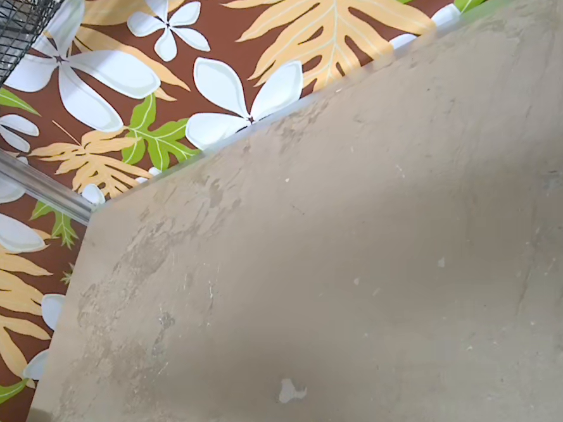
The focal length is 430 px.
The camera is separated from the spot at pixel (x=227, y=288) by 48.8 cm.
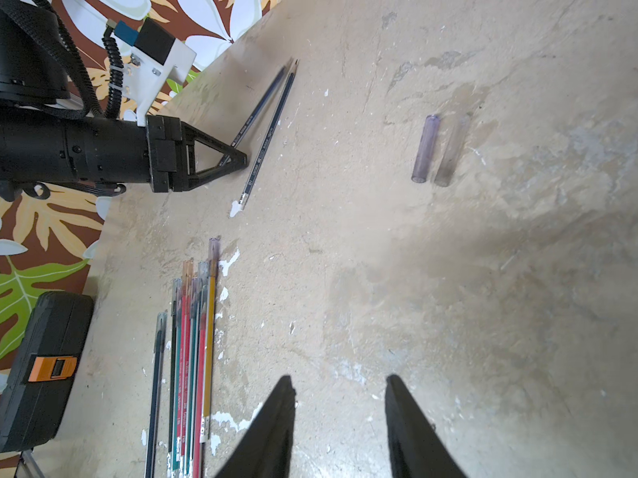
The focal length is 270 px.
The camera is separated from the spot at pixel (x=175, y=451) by 27.7 cm.
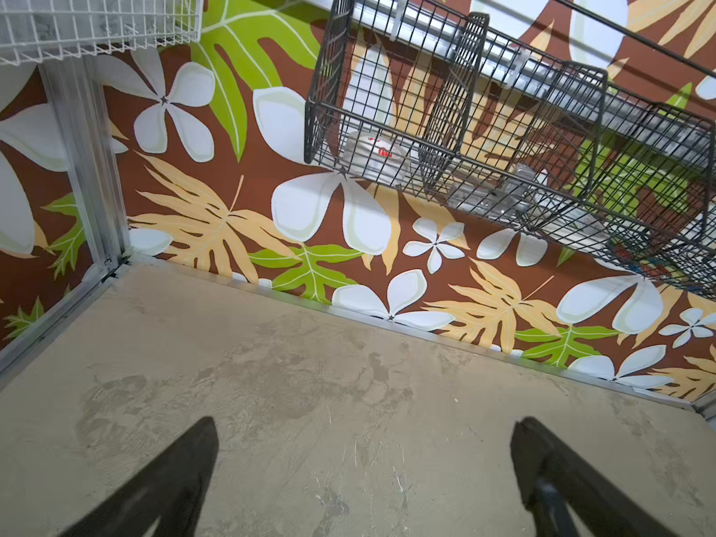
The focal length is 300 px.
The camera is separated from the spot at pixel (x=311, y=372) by 42.5 cm.
